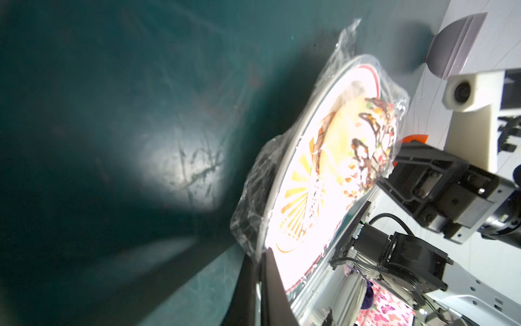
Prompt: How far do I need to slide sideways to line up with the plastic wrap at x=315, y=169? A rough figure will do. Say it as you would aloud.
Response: right by thirty-five millimetres

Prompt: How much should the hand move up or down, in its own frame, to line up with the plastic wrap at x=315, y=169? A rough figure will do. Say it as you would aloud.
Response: up by thirty-two millimetres

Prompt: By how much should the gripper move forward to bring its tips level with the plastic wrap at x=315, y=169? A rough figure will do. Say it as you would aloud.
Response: thirty-five millimetres

